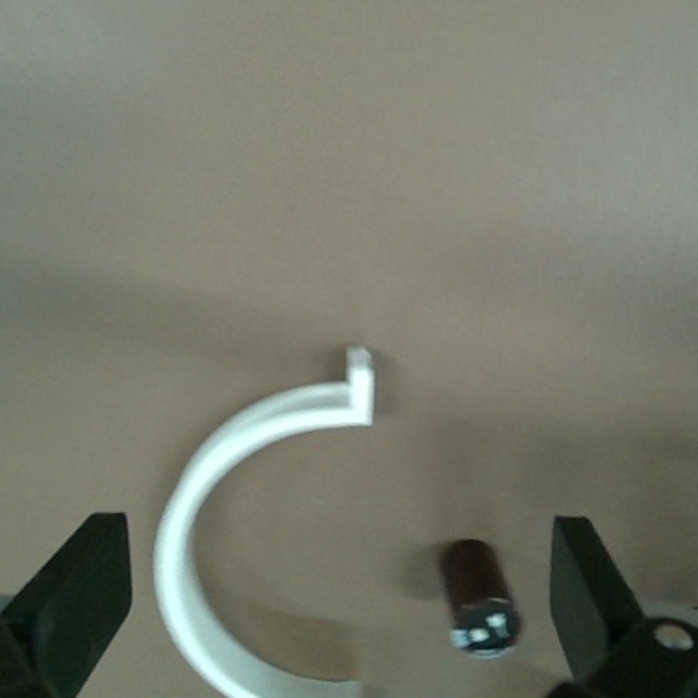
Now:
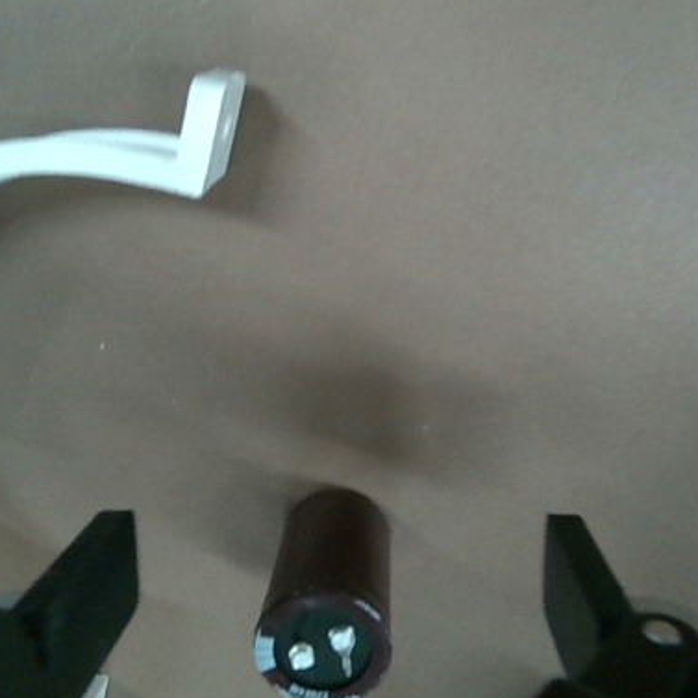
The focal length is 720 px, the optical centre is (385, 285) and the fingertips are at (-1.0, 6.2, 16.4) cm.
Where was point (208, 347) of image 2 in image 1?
[374, 487]
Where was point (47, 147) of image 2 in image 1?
[281, 419]
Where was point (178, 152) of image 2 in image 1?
[350, 404]
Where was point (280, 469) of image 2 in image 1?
[429, 539]
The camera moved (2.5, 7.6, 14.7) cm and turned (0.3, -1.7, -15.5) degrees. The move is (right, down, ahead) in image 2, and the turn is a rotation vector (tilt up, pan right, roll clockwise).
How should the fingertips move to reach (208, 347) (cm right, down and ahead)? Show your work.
Match in image 1: (374, 487)
Lens distortion: small
Without the rotation = (374, 487) rotated by (-0.3, 1.7, 15.5) degrees = (341, 483)
Parallax in y = 483 − 347 = 136 px
Pixels from centre = 483 − 285 = 198 px
Depth = (focal length × move down − pixels from centre × move ahead) ÷ parallax = (720 × 7.6 − 198 × 14.7) ÷ 136 = (5472 − 2910.6) ÷ 136 = 2561.4 ÷ 136 = 18.8 cm
Right of the camera = (x − centre x) × depth ÷ focal length = (208 − 385) × 18.8 ÷ 720 = -4.6 cm
Down from the camera = (y − centre y) × depth ÷ focal length = (347 − 285) × 18.8 ÷ 720 = 1.6 cm
Offset = (right, down, depth) − fingertips = (-4.6, 1.6, 18.8) − (-1.0, 6.2, 16.4) = (-3.6, -4.6, 2.4) cm
Is that point where the fingertips would close? no
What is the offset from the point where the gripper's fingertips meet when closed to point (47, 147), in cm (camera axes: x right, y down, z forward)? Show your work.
Match in image 1: (281, 419)
Lens distortion: small
Without the rotation = (281, 419) rotated by (-0.3, 1.7, 15.5) degrees = (270, 393)
Parallax in y = 393 − 147 = 246 px
Pixels from centre = 393 − 285 = 108 px
Depth = (focal length × move down − pixels from centre × move ahead) ÷ parallax = (720 × 7.6 − 108 × 14.7) ÷ 246 = (5472 − 1587.6) ÷ 246 = 3884.4 ÷ 246 = 15.8 cm
Right of the camera = (x − centre x) × depth ÷ focal length = (47 − 385) × 15.8 ÷ 720 = -7.4 cm
Down from the camera = (y − centre y) × depth ÷ focal length = (147 − 285) × 15.8 ÷ 720 = -3.0 cm
Offset = (right, down, depth) − fingertips = (-7.4, -3.0, 15.8) − (-1.0, 6.2, 16.4) = (-6.4, -9.2, -0.6) cm
Is that point where the fingertips would close? no
